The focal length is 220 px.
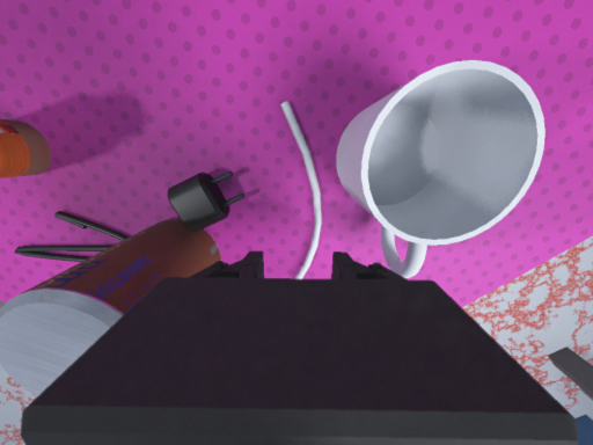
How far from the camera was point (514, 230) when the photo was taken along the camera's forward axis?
0.196 metres

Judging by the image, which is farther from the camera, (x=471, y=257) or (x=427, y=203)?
(x=471, y=257)

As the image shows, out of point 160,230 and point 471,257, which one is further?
point 471,257

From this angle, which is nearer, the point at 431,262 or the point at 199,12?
the point at 199,12

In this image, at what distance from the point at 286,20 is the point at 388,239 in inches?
6.72

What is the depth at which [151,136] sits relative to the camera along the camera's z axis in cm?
17.7

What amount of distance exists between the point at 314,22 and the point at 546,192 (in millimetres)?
227

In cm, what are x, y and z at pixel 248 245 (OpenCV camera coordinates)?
(-4.4, 2.1, 20.5)

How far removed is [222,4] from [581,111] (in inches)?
10.64

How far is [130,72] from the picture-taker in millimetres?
163

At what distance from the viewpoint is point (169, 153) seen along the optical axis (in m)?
0.181

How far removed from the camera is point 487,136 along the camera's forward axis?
0.127 metres

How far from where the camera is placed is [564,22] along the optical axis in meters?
0.150

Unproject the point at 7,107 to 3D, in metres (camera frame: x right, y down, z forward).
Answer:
(-0.222, -0.089, 0.172)

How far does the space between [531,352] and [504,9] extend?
201.4 cm

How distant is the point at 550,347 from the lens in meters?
1.352

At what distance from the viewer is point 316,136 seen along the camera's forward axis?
0.574 ft
